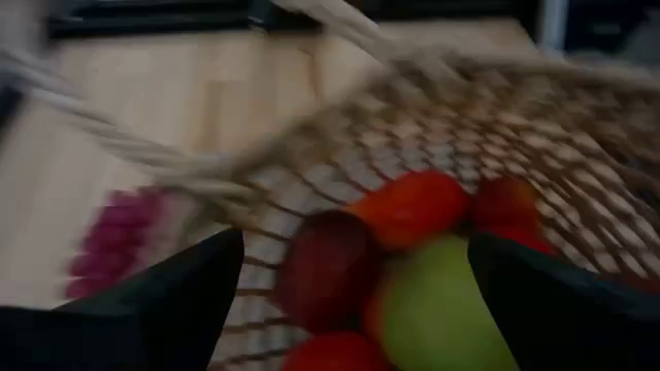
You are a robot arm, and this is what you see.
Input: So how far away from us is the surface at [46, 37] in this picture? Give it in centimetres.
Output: Roughly 50.7 centimetres.
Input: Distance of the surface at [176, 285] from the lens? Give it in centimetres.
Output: Roughly 6.7 centimetres from the viewpoint.
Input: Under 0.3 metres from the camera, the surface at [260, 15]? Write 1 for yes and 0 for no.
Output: 0
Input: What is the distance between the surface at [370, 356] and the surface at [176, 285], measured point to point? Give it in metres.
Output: About 0.177 metres apart.
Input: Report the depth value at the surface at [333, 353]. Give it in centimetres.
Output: I'd estimate 21.1 centimetres.
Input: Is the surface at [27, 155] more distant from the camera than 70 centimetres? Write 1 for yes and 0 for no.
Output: 0
